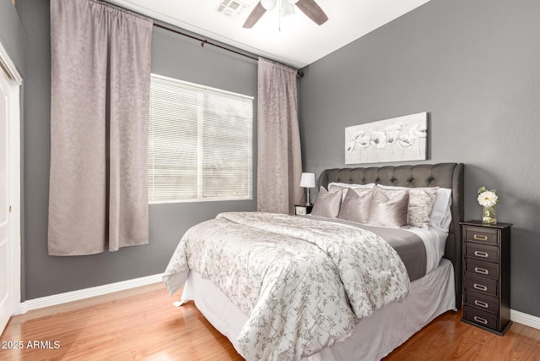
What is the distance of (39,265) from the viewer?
2586mm

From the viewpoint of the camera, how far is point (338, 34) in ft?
11.5

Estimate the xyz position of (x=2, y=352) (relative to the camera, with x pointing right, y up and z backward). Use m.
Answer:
(-1.87, -1.19, -1.88)

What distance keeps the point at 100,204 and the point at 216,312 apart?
65.4 inches

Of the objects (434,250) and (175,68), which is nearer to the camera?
(434,250)

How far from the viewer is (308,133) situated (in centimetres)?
444

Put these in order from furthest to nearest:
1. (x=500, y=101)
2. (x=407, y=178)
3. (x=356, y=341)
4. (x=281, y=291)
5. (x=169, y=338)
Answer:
(x=407, y=178) → (x=500, y=101) → (x=169, y=338) → (x=356, y=341) → (x=281, y=291)

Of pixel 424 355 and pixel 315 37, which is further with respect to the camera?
pixel 315 37

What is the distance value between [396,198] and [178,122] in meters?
2.66

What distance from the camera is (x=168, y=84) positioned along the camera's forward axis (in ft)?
10.9

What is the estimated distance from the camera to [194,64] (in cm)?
350

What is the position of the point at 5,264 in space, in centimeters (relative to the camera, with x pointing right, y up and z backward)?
(-216, -68, -220)

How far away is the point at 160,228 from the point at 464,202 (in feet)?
10.8

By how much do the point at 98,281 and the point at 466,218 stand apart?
3793mm

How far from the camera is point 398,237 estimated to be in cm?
206

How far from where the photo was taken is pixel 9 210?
89.5 inches

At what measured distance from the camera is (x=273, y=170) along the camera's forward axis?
411 cm

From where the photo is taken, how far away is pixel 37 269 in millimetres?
2576

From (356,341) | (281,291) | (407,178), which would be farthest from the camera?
(407,178)

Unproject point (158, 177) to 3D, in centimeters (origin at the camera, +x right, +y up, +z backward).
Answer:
(-135, 3, -325)

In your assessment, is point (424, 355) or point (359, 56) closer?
point (424, 355)

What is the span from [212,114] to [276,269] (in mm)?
2752

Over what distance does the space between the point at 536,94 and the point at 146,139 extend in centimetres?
368
